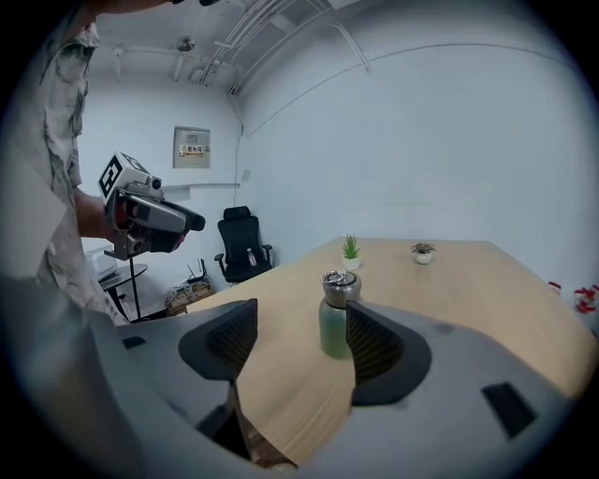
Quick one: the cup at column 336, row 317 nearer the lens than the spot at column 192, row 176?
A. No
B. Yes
B. Yes
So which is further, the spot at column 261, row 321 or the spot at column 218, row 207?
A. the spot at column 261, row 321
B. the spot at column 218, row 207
B. the spot at column 218, row 207
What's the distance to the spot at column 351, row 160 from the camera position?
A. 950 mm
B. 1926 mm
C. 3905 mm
A. 950 mm
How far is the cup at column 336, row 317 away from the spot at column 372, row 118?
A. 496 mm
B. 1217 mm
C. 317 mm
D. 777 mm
B. 1217 mm
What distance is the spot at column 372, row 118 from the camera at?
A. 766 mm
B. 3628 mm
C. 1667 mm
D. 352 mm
A. 766 mm
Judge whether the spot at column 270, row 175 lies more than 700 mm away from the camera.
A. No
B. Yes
B. Yes
